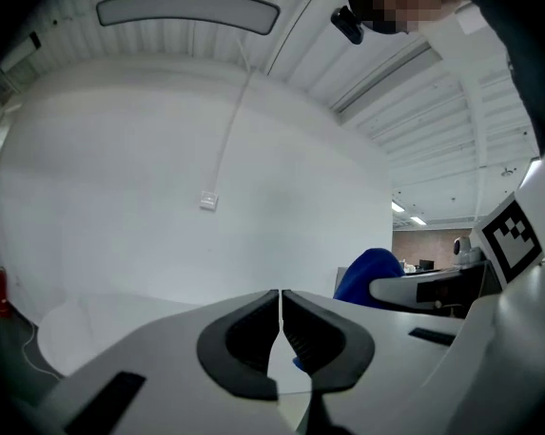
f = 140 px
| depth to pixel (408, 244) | 4200 mm |
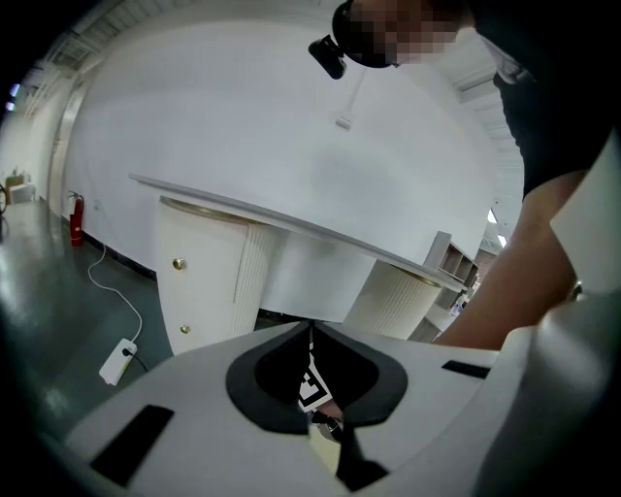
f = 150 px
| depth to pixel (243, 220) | 303 mm |
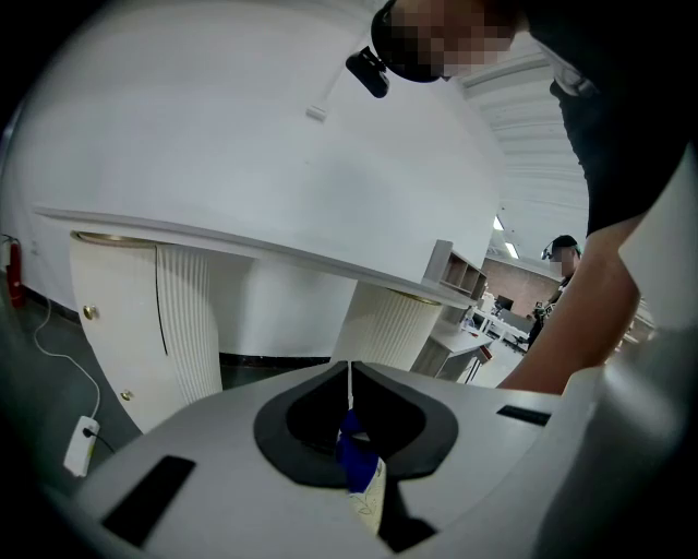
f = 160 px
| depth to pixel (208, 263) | 293 mm |
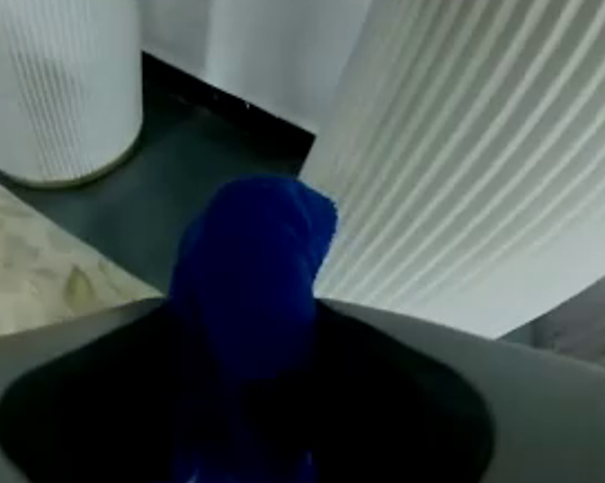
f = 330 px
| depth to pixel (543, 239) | 195 mm |
